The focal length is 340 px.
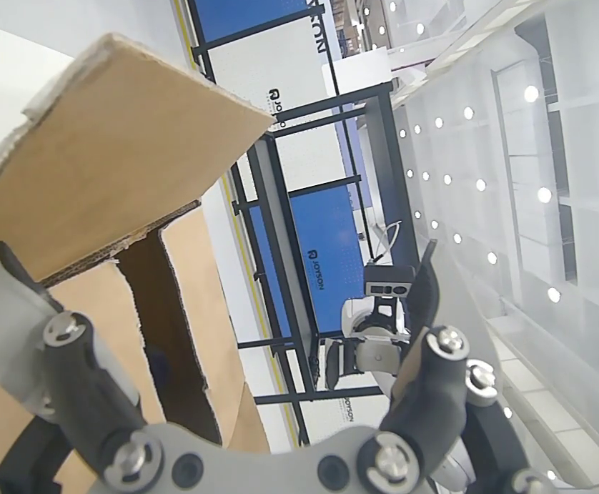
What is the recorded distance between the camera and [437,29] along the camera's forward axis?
16.329 feet

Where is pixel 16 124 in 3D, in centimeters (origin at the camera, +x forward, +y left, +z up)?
(31.1, 29.3, 12.6)

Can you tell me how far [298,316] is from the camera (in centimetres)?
99.7

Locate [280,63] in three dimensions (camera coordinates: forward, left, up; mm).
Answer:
(2796, 154, 1543)

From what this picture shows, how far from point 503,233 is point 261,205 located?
5458 mm

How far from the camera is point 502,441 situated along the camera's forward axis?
3.05 inches

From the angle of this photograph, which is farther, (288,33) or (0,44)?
(288,33)

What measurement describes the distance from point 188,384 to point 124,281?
0.147 meters

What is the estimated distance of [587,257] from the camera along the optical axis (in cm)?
446.6

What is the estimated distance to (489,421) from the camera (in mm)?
80

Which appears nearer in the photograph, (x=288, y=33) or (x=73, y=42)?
(x=73, y=42)

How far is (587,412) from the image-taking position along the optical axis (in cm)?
457.4

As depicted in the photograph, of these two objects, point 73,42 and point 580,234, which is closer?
point 73,42

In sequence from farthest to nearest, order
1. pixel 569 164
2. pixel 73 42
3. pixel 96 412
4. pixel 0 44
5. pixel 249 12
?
pixel 569 164 > pixel 249 12 > pixel 73 42 > pixel 0 44 > pixel 96 412

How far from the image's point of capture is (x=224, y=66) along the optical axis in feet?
9.326

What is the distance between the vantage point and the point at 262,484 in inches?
2.18

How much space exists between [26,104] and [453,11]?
5.885 metres

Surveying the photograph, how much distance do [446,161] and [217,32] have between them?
15.209 feet

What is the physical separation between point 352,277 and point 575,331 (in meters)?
3.673

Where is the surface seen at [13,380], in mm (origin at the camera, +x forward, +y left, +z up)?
(71, 66, -31)

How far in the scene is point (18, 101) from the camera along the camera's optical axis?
31.8 cm

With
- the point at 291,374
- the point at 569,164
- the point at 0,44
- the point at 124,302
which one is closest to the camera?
the point at 124,302

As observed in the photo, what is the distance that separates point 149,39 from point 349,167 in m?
1.819
